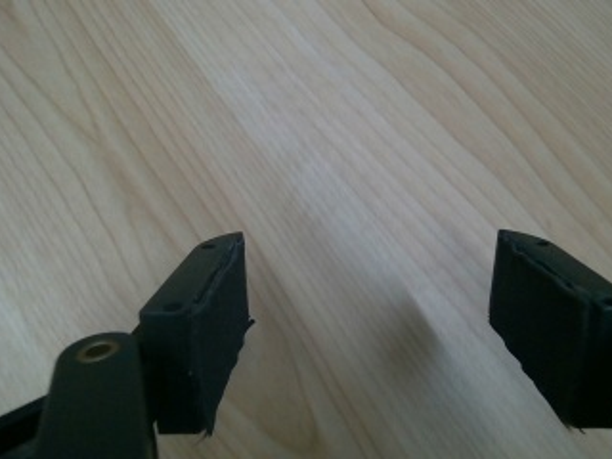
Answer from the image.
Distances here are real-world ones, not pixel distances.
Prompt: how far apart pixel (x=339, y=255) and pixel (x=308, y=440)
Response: About 5.0 centimetres.

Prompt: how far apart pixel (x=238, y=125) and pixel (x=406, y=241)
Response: About 6.4 centimetres.

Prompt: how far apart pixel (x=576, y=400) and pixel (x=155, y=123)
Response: About 12.6 centimetres.

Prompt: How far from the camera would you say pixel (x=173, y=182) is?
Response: About 12.4 centimetres.

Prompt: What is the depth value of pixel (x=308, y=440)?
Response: About 10.5 centimetres.

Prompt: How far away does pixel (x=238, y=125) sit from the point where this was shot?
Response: About 13.3 centimetres.

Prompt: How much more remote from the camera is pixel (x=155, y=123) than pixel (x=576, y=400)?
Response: About 6.4 centimetres.

